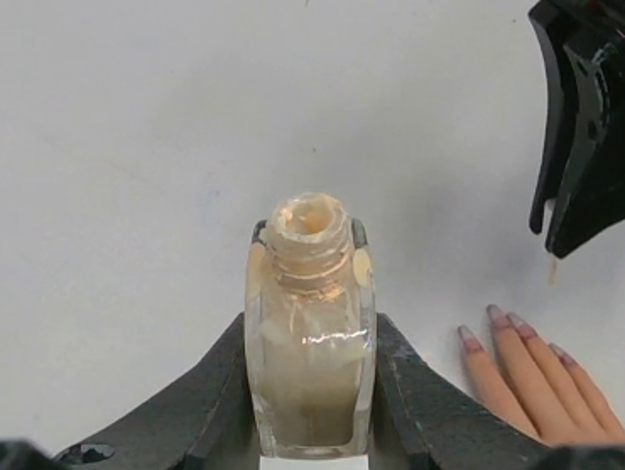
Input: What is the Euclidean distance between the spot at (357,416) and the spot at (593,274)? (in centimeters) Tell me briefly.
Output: Around 36.0 cm, point to point.
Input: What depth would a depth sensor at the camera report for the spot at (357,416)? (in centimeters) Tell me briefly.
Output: About 11.6 cm from the camera.
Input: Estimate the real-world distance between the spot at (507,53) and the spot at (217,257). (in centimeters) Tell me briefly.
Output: Roughly 28.7 cm in a straight line.
